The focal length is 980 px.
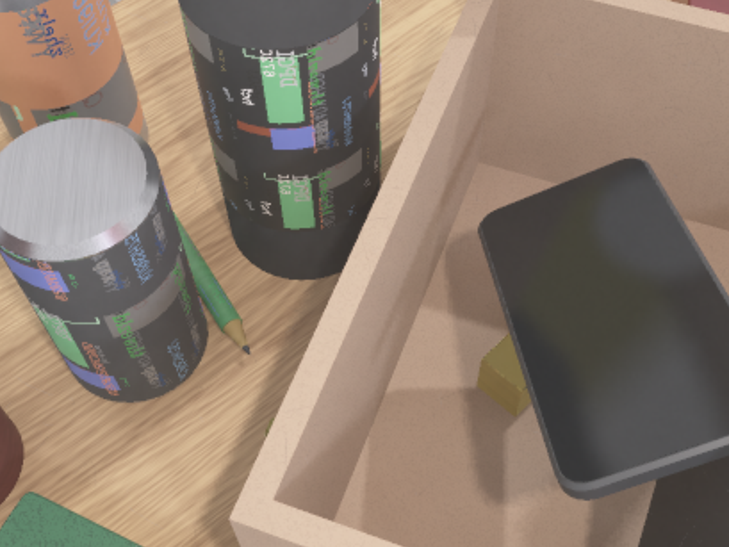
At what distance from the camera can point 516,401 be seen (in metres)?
0.42

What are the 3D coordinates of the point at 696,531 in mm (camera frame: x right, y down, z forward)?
(102, 80, 299)

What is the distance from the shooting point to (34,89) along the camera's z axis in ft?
1.46

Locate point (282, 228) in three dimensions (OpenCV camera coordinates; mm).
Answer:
(-37, -20, 441)

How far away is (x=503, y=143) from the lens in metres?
0.49

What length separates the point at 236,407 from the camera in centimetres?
43.9

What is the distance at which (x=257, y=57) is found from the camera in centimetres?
35.4

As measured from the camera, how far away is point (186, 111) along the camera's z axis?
1.759 feet

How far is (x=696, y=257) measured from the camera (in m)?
0.34

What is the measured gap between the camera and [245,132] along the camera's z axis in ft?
1.28

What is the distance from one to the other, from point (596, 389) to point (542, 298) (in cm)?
5.0
